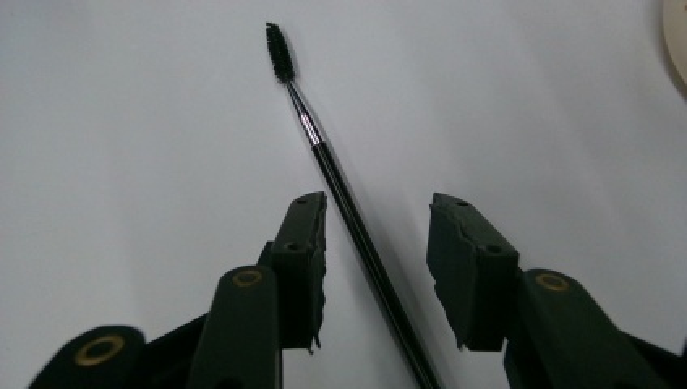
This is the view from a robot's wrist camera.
> Depth reading at the surface at (350, 329) (m)?
Approx. 0.119 meters
> Give me the range from the camera to the brush handle at (357, 227). Give it in m.
Approx. 0.123 meters
> From where this photo was taken, how far away is the surface at (200, 67) (m)?
Approx. 0.147 meters
> Would you say the surface at (475, 277) sits under 0.1 meters away from the camera?
Yes
> Depth reading at the surface at (375, 107) (m)?
Approx. 0.133 meters
> How far from the camera would you say the surface at (519, 346) is (m)?
Approx. 0.067 meters
